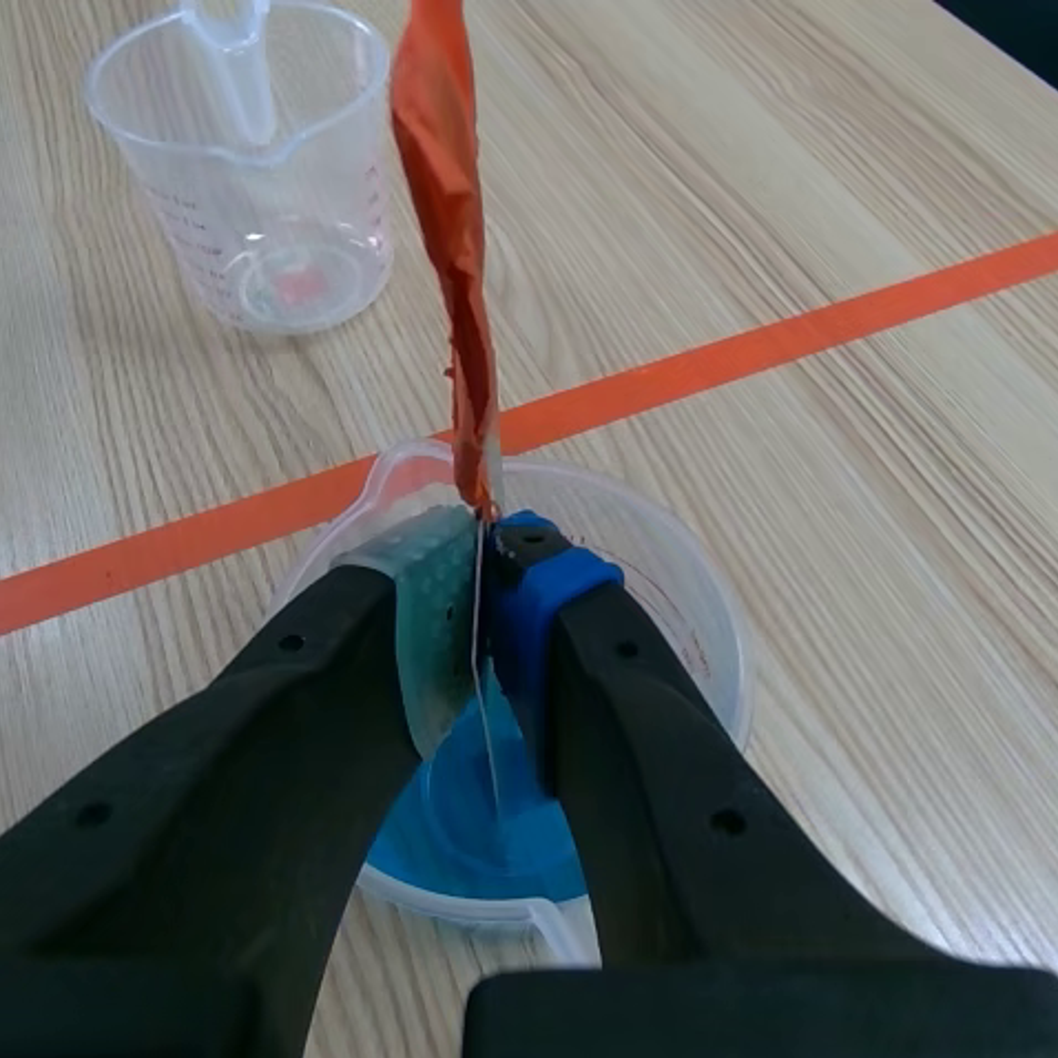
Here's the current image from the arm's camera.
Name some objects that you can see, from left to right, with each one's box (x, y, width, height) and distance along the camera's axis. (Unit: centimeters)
1. clear plastic measuring cup: [84, 0, 308, 332]; 27.9 cm
2. clear plastic measuring cup: [270, 440, 480, 525]; 20.9 cm
3. clear plastic bowl: [270, 440, 480, 525]; 27.4 cm
4. blue liquid: [367, 684, 220, 217]; 21.7 cm

